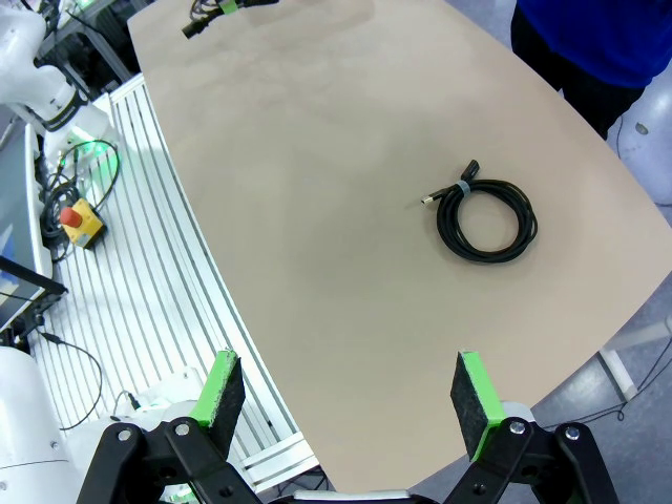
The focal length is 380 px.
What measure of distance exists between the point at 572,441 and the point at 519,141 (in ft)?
1.674

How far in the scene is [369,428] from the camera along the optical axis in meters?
0.405

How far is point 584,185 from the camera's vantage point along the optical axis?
1.498ft

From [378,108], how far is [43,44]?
5.802 ft

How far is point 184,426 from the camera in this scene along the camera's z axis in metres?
0.093

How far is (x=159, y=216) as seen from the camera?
71.4 centimetres

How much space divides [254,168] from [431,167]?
0.824 ft

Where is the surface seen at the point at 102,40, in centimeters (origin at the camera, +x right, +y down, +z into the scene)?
(-116.0, -110.1, 140.2)

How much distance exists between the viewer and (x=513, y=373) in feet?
1.310

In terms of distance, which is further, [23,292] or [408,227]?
[23,292]

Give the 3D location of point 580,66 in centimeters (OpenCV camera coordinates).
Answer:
(50.5, -40.1, 59.2)

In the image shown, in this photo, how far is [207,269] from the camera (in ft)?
2.166

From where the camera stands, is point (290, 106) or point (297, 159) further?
point (290, 106)

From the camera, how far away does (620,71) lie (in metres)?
0.512

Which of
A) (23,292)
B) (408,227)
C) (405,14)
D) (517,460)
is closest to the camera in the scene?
(517,460)

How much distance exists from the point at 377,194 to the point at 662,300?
61.07 inches

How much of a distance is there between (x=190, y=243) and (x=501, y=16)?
219.7cm

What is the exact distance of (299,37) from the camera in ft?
2.039

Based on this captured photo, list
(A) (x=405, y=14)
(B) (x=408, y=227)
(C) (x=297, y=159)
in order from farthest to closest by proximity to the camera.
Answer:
(A) (x=405, y=14), (C) (x=297, y=159), (B) (x=408, y=227)

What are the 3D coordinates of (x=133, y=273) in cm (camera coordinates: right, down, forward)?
(-40.0, 2.4, 68.4)

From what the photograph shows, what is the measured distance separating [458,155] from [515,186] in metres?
0.092

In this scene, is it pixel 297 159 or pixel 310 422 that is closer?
pixel 310 422

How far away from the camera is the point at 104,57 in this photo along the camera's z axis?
1489mm
